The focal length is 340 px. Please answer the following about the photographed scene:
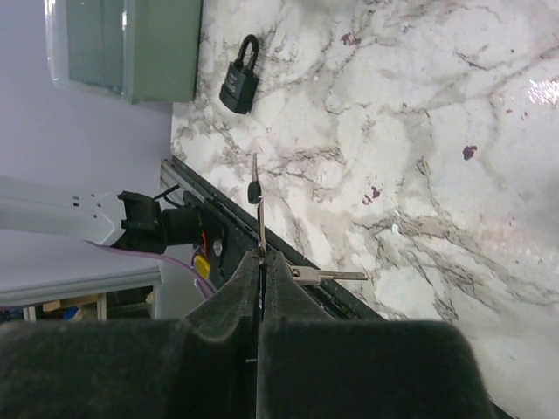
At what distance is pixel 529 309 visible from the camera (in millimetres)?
187

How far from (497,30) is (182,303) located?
71.5 cm

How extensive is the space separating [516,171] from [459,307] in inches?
3.61

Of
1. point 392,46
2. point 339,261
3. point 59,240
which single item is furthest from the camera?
point 59,240

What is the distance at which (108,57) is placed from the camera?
1.720ft

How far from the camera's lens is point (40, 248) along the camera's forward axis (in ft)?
2.40

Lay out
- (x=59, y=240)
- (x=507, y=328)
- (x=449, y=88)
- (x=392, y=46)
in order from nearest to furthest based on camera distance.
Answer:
(x=507, y=328)
(x=449, y=88)
(x=392, y=46)
(x=59, y=240)

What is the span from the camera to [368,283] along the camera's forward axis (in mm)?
287

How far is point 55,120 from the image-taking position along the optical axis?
26.78 inches

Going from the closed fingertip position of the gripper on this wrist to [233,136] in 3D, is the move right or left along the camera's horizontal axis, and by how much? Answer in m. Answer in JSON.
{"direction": "left", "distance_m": 0.063}

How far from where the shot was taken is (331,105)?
1.025ft

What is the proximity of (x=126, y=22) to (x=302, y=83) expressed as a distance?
328 mm

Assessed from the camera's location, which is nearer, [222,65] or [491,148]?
[491,148]

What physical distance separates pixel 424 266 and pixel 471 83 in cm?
12.3

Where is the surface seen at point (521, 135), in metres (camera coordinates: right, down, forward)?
(0.131, -0.042, 0.186)

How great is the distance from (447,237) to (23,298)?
33.31 inches

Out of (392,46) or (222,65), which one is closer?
(392,46)

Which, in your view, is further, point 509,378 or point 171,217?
point 171,217

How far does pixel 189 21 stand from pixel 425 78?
1.512 feet

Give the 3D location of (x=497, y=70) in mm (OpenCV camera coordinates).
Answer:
(123, -81, 194)

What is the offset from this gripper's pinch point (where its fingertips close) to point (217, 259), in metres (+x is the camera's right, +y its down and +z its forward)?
(-0.097, 0.057, 0.397)

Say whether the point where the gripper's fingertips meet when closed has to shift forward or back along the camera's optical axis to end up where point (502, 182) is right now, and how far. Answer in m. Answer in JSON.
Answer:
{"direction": "forward", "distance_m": 0.046}

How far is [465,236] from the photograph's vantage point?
21.5 cm

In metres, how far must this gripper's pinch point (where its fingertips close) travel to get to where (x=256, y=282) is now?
0.05

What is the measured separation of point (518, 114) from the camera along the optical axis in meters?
0.19

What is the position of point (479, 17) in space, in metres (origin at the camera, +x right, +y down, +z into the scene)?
(0.117, -0.115, 0.200)

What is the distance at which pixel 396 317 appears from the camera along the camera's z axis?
264mm
